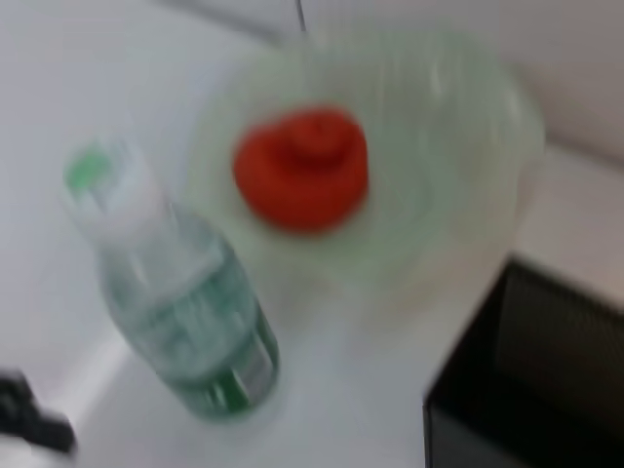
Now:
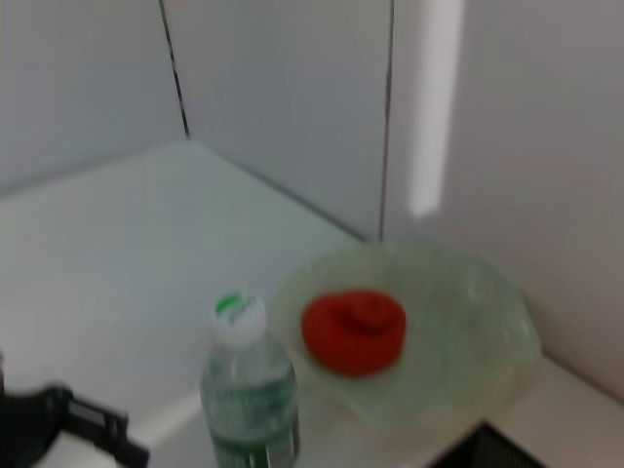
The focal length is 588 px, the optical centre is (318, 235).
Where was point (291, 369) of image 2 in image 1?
[225, 247]
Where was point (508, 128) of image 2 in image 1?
out of view
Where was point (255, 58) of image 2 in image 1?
out of view
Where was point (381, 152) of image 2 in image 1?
out of view
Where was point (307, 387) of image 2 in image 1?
[262, 261]
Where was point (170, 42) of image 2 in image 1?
out of view
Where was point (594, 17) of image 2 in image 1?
out of view
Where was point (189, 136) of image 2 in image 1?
out of view
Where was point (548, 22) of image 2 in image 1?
out of view
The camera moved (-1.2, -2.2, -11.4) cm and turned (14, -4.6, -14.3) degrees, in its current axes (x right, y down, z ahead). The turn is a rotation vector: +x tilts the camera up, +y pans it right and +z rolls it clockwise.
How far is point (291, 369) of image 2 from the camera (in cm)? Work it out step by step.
Match in image 1: (225, 247)
Lens distortion: small
Without the rotation = (225, 247) rotated by (-14, 4.6, 14.3) degrees = (252, 374)
Disparity in x = 252 − 291 = -39 px
Pixels from centre = 252 − 318 = -66 px
Depth = (focal length × move right − pixels from centre × move ahead) / disparity = (588 × (-1.2) − (-66) × (-11.4)) / (-39) = (-705.6 − 752.4) / (-39) = -1458 / (-39) = 37.4 cm
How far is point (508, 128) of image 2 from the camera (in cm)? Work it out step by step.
Match in image 1: out of view, so can't triangulate
Depth by eye ≈ 45.2 cm
